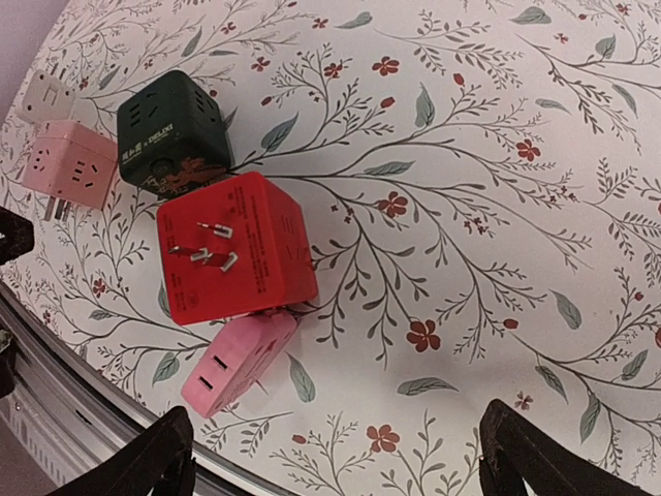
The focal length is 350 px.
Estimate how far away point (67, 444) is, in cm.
23.1
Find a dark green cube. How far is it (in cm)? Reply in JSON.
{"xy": [170, 132], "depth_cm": 17.1}
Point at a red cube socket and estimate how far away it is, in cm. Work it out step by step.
Pixel: (233, 248)
Edge pixels: (219, 182), (247, 313)
Size in the image = sqrt((247 - 219)^2 + (313 - 182)^2) = 134 px
True size: about 5.9 cm
Distance = focal length * true size / size in the image = 350 * 5.9 / 134 = 15.4 cm
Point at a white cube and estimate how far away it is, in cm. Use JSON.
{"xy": [46, 96], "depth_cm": 26.0}
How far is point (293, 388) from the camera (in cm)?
19.2
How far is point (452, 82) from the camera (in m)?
0.197
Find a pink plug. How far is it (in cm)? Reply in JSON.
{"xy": [238, 363], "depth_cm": 13.5}
